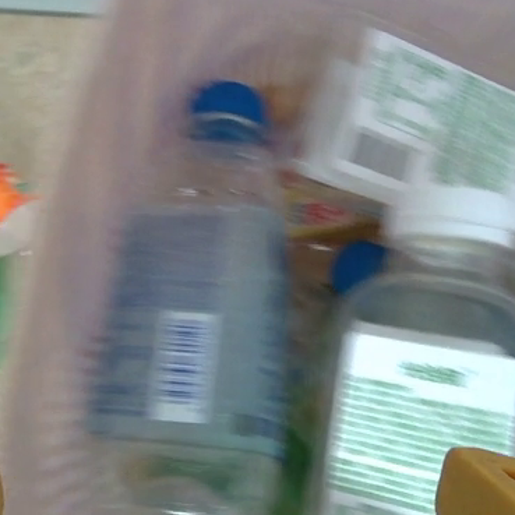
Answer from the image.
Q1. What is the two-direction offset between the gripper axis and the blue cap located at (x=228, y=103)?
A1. 0.1 inches to the right, 1.4 inches up.

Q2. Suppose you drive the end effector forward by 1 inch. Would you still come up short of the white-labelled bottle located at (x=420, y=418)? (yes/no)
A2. Yes.

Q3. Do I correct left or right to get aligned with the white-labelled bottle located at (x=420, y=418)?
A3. Right.

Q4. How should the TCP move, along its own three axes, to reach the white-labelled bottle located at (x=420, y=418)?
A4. 2.4 inches to the right, 1.5 inches down, 2.3 inches forward.

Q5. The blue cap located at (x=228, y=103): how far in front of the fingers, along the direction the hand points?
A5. 5.9 inches.

